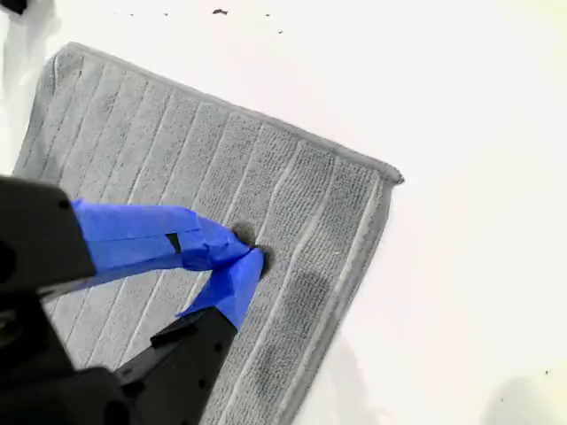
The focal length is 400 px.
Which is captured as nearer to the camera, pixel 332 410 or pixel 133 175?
pixel 332 410

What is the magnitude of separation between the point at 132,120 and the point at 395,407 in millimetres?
208

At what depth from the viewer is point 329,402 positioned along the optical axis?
0.561 ft

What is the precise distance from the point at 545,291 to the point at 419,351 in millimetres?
49

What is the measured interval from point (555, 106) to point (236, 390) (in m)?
0.172

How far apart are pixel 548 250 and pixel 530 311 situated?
22 millimetres

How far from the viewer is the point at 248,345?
7.29 inches

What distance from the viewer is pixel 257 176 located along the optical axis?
0.638 ft

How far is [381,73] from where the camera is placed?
0.175 m

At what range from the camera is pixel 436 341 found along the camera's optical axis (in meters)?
0.151

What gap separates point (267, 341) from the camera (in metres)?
0.181

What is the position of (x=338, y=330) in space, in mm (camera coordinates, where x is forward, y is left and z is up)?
(170, -22, -51)

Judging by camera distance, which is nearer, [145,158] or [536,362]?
[536,362]

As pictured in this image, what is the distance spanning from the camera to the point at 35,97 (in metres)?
0.291

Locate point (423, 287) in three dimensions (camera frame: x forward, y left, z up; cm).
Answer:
(15.5, -5.3, -2.9)

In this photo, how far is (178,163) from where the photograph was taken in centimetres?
22.1

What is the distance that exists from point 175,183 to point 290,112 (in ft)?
0.246

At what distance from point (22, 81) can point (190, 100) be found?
191 millimetres

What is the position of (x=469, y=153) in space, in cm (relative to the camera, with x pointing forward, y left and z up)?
(15.3, -7.0, 2.2)

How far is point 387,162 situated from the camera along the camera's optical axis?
0.549ft
